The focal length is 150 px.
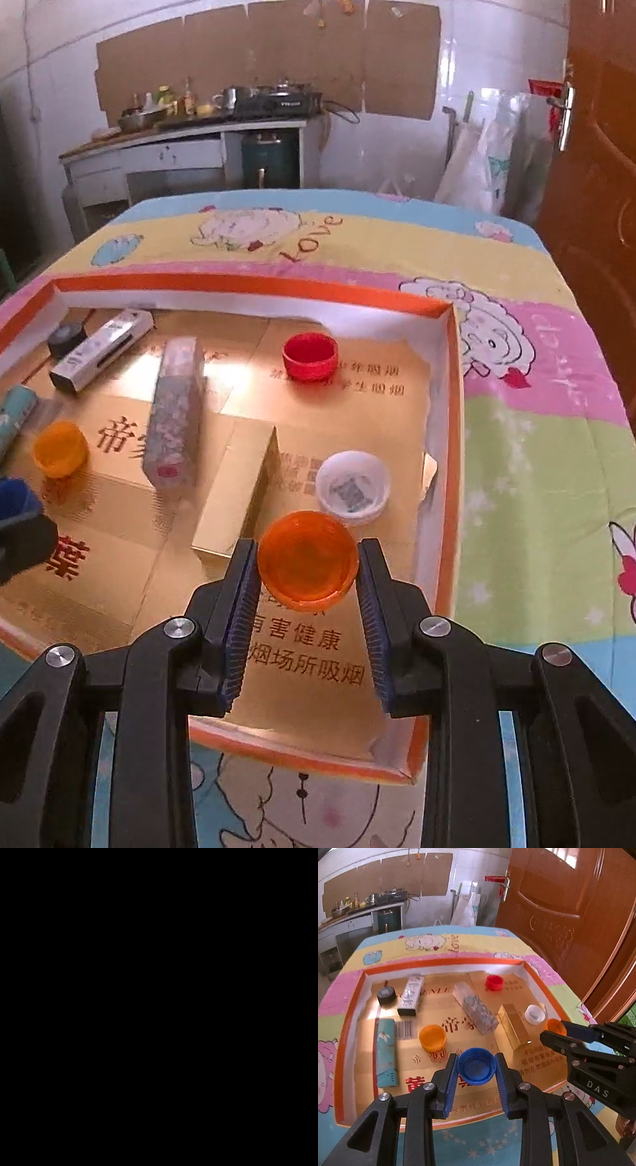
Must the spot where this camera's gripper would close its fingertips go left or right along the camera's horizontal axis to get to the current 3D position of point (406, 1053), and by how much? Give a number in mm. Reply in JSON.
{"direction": "left", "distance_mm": 79}

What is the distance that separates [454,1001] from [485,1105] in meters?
0.143

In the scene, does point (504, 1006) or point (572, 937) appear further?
point (572, 937)

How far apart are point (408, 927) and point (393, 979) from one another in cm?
190.6

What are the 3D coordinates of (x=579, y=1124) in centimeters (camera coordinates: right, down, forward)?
(4.5, 5.0, 3.8)

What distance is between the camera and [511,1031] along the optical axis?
7.06 inches

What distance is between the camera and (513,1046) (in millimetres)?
177

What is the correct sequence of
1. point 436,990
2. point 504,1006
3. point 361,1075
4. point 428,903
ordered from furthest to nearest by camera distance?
point 428,903 → point 436,990 → point 504,1006 → point 361,1075

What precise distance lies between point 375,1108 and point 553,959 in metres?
0.755

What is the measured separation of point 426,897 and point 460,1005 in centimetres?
197.6

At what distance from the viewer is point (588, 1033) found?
13.6 cm

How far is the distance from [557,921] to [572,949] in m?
0.157

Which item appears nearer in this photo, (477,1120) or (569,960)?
(477,1120)

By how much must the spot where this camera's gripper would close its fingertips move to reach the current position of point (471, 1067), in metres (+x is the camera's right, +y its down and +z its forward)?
(-0.004, 0.002, -0.015)

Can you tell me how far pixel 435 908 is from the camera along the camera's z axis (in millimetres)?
1611

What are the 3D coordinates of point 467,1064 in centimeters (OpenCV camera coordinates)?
(-0.8, 4.5, 11.3)

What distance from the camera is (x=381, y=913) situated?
111.4 centimetres

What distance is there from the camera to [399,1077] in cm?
13.1

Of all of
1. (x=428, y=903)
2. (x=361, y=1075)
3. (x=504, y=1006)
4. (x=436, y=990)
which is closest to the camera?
(x=361, y=1075)

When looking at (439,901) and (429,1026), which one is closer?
(429,1026)

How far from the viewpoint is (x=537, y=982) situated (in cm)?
25.3

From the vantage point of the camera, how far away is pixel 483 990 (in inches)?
9.52

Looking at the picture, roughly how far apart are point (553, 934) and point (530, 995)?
0.527 m

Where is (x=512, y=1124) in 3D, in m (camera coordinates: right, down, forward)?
(0.037, 0.119, 0.116)

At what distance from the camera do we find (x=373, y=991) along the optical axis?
0.204m

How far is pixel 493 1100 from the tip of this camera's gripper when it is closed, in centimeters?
5.4

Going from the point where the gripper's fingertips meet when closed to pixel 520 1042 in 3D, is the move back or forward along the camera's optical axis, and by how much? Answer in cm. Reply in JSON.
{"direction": "forward", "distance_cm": 3.9}
